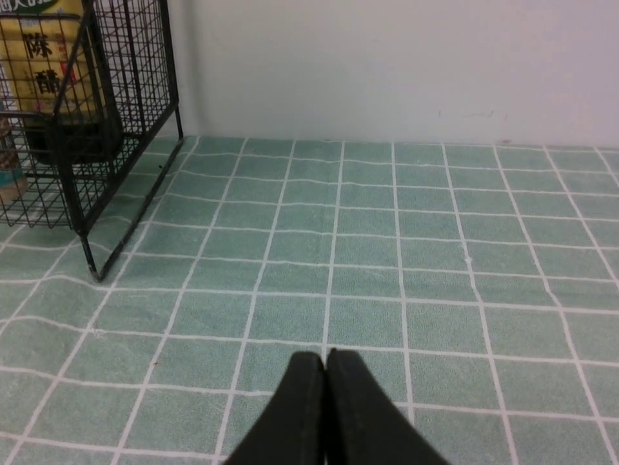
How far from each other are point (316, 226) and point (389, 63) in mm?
192

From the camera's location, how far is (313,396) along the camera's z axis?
94 millimetres

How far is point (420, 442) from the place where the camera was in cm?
8.1

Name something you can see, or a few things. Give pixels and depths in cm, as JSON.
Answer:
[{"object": "desk", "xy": [429, 258], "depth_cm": 42.9}]

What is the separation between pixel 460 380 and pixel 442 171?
0.262 metres

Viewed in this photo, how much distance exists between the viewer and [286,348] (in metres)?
0.350

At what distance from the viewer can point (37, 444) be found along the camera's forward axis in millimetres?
292

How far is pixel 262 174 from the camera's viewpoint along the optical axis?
54.3 cm

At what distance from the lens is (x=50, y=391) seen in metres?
0.321

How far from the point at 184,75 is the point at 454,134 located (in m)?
0.276

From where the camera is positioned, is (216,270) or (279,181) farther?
(279,181)

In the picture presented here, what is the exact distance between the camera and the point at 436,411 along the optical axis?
0.310m

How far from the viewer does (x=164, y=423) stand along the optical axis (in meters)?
0.303

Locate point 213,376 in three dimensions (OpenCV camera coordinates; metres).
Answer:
(-0.054, 0.082, 0.331)

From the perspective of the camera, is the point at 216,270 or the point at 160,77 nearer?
the point at 216,270

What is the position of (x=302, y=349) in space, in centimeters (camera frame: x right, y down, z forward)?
(-0.4, 7.0, 35.0)

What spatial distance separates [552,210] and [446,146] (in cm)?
14.1

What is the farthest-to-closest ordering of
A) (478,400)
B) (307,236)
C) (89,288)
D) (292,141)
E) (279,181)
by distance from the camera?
1. (292,141)
2. (279,181)
3. (307,236)
4. (89,288)
5. (478,400)
